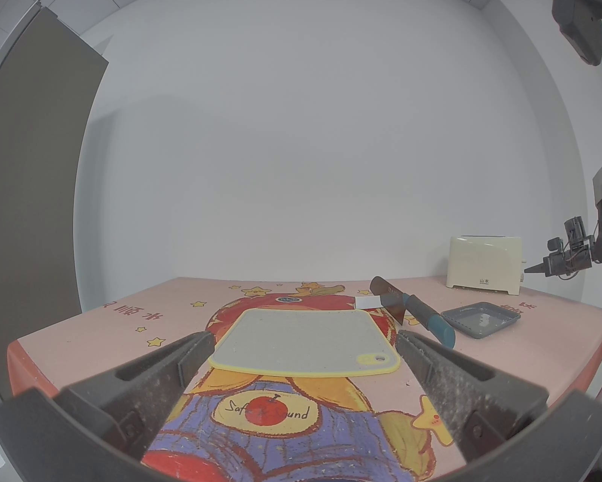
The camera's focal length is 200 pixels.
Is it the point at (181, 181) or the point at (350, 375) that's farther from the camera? The point at (181, 181)
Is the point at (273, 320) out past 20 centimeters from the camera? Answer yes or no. Yes
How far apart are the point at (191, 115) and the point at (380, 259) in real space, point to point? 91.6 centimeters
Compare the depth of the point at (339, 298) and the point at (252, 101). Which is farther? The point at (252, 101)
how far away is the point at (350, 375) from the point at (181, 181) 77.3 centimeters
